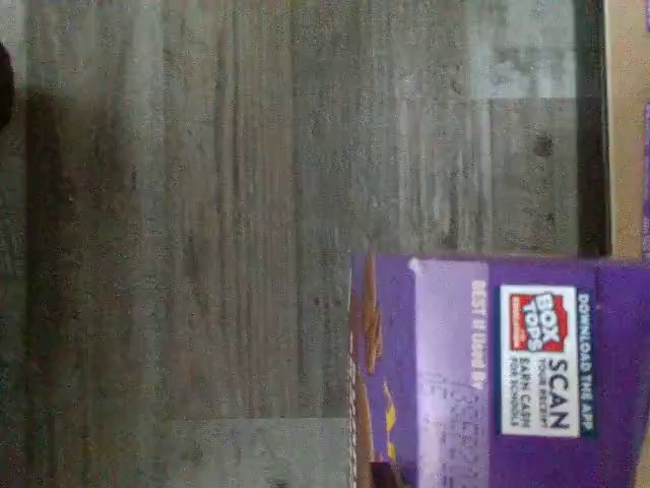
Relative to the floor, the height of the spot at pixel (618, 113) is 0.067 metres.
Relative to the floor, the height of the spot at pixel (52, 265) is 0.000 metres.
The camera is 0.482 metres above the floor.
